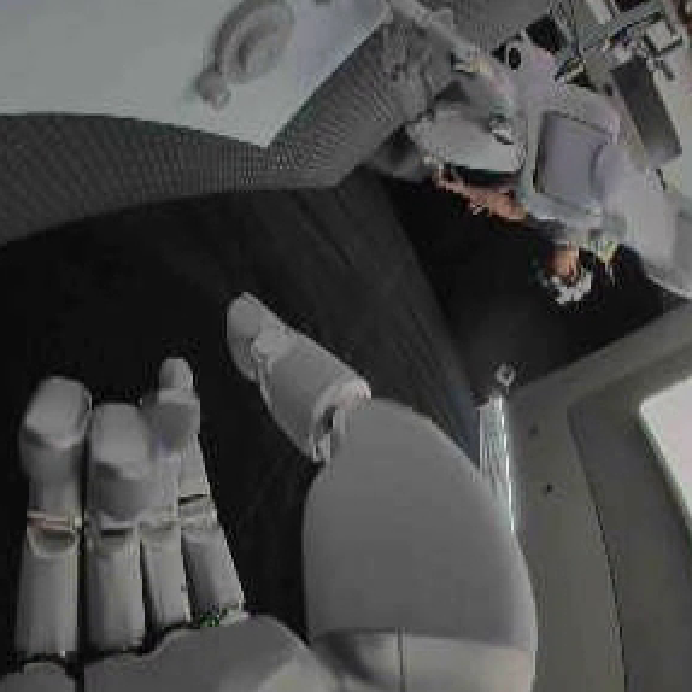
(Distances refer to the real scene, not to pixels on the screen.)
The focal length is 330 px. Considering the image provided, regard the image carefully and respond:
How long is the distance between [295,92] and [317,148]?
211 mm

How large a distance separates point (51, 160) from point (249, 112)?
0.628 ft

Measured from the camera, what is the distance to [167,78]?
17.4cm

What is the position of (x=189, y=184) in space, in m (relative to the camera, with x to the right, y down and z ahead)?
(-0.159, -0.149, 0.316)

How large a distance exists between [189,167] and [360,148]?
0.488 m

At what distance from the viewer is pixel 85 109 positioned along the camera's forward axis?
0.443ft

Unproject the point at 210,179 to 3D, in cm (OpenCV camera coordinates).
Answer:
(-14.6, -16.2, 34.6)

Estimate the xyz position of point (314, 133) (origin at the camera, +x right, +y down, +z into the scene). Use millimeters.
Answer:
(-32, -254, 461)

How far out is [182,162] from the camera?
27.3 centimetres

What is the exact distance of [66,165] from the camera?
0.502ft

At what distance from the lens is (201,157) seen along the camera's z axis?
0.293m

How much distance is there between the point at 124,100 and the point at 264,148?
0.790ft

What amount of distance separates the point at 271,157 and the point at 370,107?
203 millimetres

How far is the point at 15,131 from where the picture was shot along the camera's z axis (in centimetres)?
10.2

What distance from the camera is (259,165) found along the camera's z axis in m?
0.418

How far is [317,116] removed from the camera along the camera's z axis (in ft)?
1.363

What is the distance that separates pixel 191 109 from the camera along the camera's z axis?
0.720 ft
